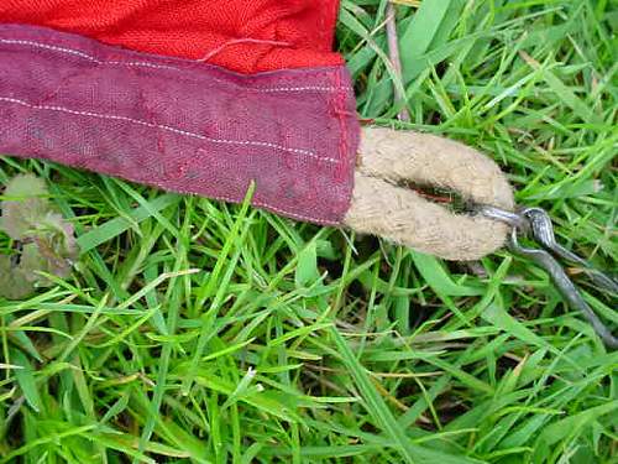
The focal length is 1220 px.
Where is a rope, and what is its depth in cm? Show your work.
Position in the image: (415, 208)
Edge pixels: (356, 168), (508, 227)
Apparent size = sqrt((508 - 356)^2 + (227 - 168)^2) = 163 px
Real size ≈ 6.3 cm
Depth = focal length * real size / apparent size = 1220 * 6.3 / 163 = 47.2 cm
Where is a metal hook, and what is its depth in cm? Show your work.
Position in the image: (553, 264)
Edge pixels: (483, 206), (617, 348)
Apparent size = sqrt((617 - 483)^2 + (348 - 206)^2) = 195 px
Real size ≈ 7.7 cm
Depth = focal length * real size / apparent size = 1220 * 7.7 / 195 = 48.2 cm
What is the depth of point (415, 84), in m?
0.501
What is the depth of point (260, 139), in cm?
46.3
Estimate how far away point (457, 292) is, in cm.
48.8
